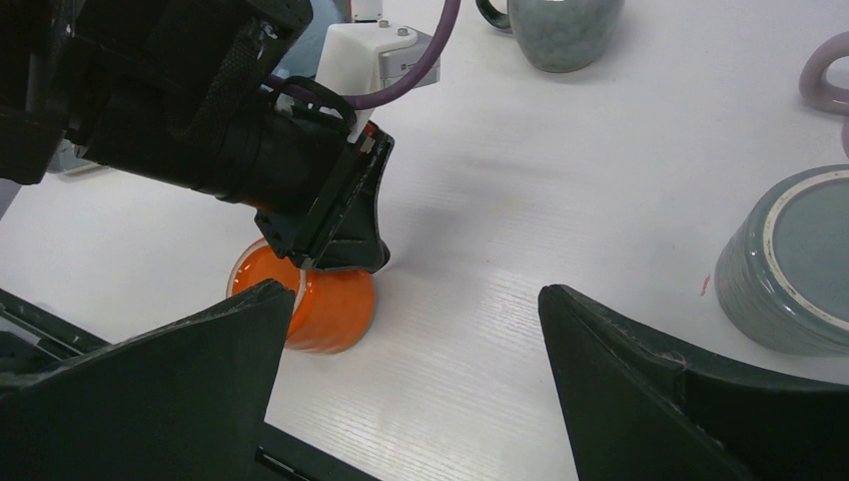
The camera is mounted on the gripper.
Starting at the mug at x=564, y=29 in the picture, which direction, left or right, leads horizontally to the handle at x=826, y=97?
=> right
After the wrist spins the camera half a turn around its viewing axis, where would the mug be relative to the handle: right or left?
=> right
